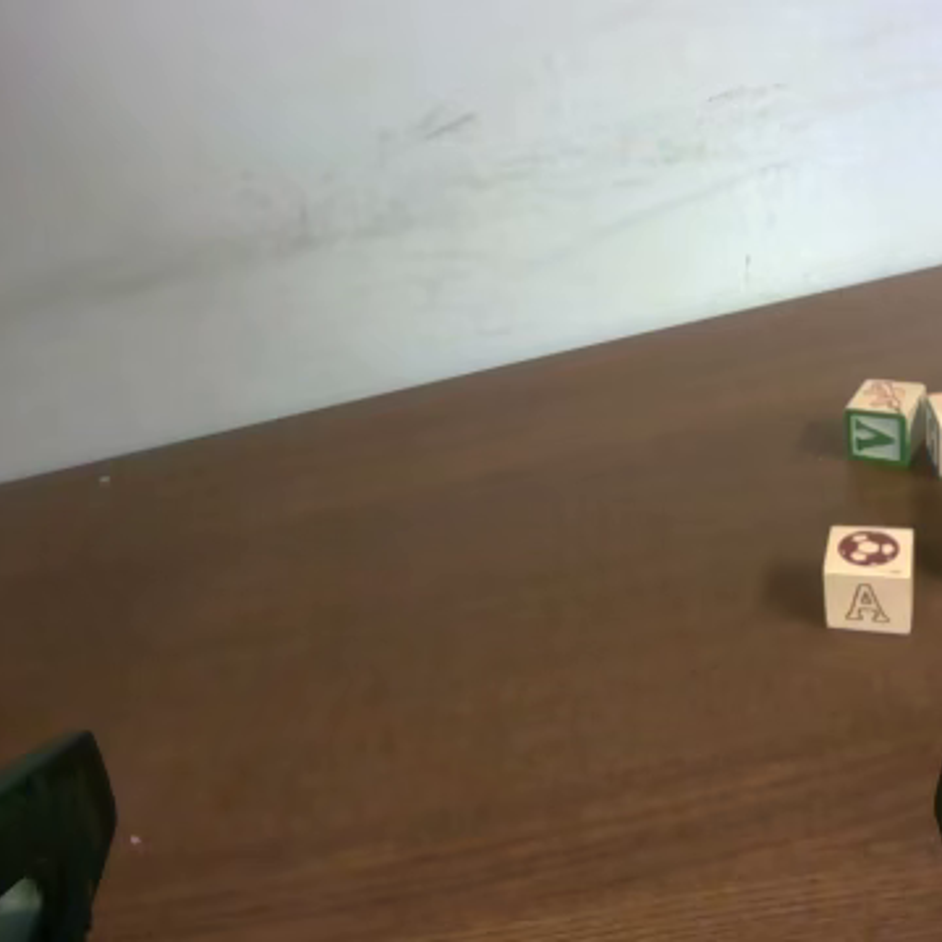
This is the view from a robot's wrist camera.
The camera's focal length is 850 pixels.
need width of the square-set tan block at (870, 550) ~0.030 meters
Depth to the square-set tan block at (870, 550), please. ~0.321 meters
